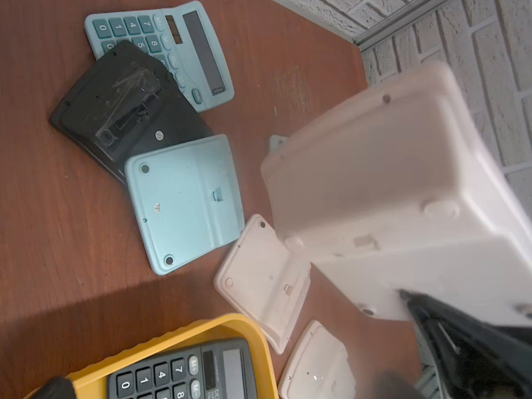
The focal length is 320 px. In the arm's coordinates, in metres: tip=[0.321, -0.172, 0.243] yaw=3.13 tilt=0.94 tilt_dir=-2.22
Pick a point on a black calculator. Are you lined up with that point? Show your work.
Black calculator: pixel (184, 396)
Where the gripper would land if it went straight down: (55, 319)
Gap right in the picture ≈ 0.116 m
Gap up in the picture ≈ -0.072 m
Picture right, in the arm's axes = (cos(yaw), sin(yaw)) = (cos(3.13), sin(3.13)) = (-1.000, 0.012)
Picture up, in the arm's axes = (-sin(yaw), cos(yaw)) = (-0.012, -1.000)
Move = gap right * picture right + gap up * picture up = 0.116 * (-1.000, 0.012) + (-0.072) * (-0.012, -1.000) = (-0.115, 0.073) m
Goal = tip + move = (0.321, -0.172) + (-0.115, 0.073) = (0.206, -0.099) m
Distance to move = sqrt((-0.115)^2 + 0.073^2) = 0.136 m
Lined up (within 0.02 m)? 0.136 >= 0.02, so no
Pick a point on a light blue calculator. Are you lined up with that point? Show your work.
Light blue calculator: pixel (182, 179)
Where the gripper would land if it went straight down: (55, 319)
Gap right in the picture ≈ 0.100 m
Gap up in the picture ≈ 0.130 m
Picture right, in the arm's axes = (cos(yaw), sin(yaw)) = (cos(3.13), sin(3.13)) = (-1.000, 0.012)
Picture up, in the arm's axes = (-sin(yaw), cos(yaw)) = (-0.012, -1.000)
Move = gap right * picture right + gap up * picture up = 0.100 * (-1.000, 0.012) + 0.130 * (-0.012, -1.000) = (-0.102, -0.129) m
Goal = tip + move = (0.321, -0.172) + (-0.102, -0.129) = (0.219, -0.301) m
Distance to move = sqrt((-0.102)^2 + (-0.129)^2) = 0.164 m
Lined up (within 0.02 m)? 0.164 >= 0.02, so no
